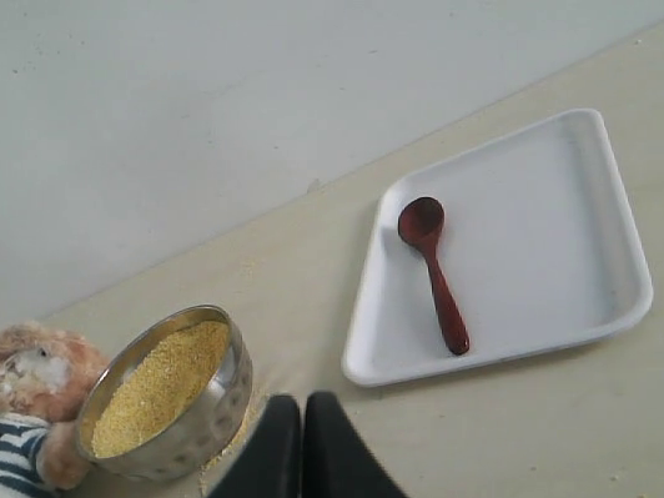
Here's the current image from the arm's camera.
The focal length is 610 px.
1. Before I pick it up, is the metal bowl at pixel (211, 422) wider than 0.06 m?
Yes
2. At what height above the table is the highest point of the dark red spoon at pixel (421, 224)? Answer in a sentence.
Its top is 0.019 m up.
